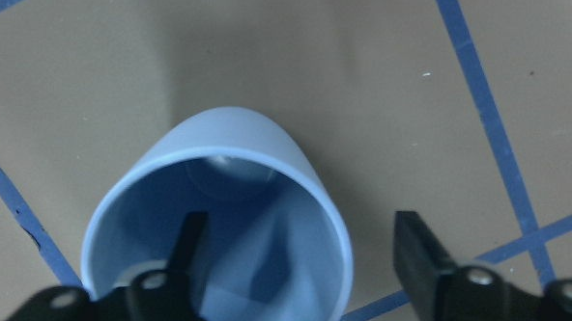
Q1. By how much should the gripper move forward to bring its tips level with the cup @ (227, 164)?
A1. 7.5 centimeters

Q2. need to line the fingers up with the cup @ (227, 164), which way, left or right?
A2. left

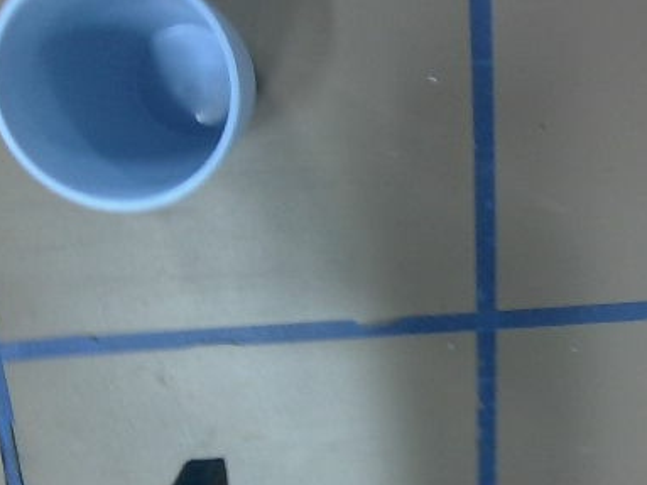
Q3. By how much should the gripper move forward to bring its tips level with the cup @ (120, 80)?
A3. 19.2 centimeters

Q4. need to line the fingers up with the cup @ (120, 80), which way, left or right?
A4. left

